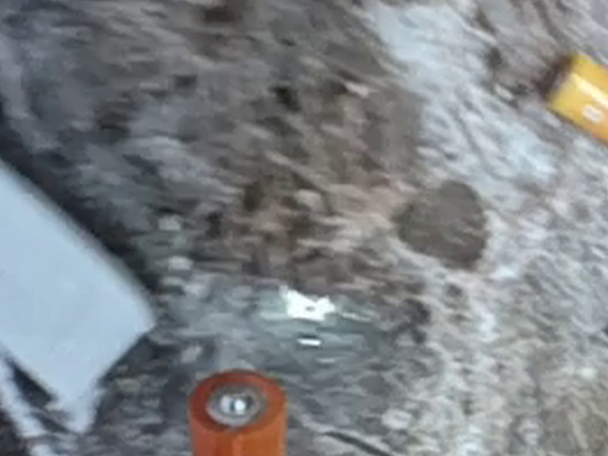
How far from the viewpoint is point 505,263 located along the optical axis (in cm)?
13.7

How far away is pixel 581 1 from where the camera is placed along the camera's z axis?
120mm

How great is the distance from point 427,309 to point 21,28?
89mm

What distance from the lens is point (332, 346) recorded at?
147 mm

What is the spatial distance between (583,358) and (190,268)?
7.5 centimetres

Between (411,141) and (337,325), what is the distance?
3.7cm

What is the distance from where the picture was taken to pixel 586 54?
12.3 centimetres

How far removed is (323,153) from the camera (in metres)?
0.133

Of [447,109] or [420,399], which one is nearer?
[447,109]

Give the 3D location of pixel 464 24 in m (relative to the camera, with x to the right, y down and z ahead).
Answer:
(0.026, -0.032, 0.123)

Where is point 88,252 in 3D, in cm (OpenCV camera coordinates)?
(-4.0, 0.5, 14.4)

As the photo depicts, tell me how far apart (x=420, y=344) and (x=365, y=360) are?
11 mm

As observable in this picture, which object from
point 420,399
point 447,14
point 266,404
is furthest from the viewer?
point 420,399

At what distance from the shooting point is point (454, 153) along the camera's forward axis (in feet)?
0.430

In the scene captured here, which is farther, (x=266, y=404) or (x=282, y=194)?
(x=282, y=194)

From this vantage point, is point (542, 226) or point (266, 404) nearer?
point (266, 404)

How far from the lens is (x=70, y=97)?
0.443ft

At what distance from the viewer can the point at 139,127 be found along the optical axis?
0.135 m

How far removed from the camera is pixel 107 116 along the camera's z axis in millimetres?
135

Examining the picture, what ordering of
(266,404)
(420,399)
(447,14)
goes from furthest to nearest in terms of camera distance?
1. (420,399)
2. (447,14)
3. (266,404)

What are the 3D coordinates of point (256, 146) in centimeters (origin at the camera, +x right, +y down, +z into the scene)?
(-0.8, -1.4, 13.4)

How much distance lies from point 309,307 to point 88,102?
54 mm

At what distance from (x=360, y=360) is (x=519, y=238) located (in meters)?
0.037
